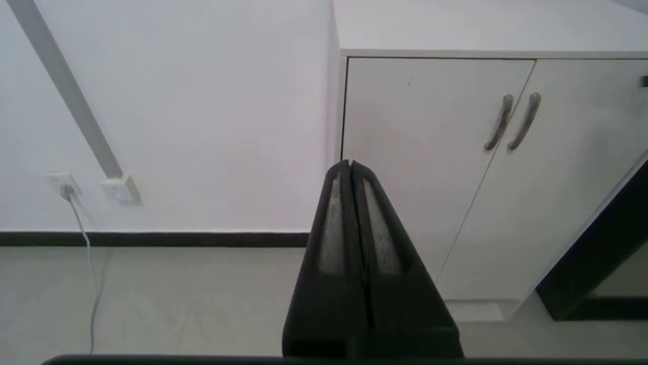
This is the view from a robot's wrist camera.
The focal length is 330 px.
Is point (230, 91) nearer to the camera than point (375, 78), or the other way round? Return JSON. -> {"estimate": "point (375, 78)"}
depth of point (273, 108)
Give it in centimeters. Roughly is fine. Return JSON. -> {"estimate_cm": 79}
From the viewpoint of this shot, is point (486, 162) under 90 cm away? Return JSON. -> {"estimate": true}
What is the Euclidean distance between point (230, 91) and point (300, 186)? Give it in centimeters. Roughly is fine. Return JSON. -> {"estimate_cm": 33}
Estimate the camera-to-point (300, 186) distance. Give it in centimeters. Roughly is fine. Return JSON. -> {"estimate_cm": 97}
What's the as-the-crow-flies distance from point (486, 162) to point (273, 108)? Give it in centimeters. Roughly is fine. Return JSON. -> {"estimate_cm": 48}
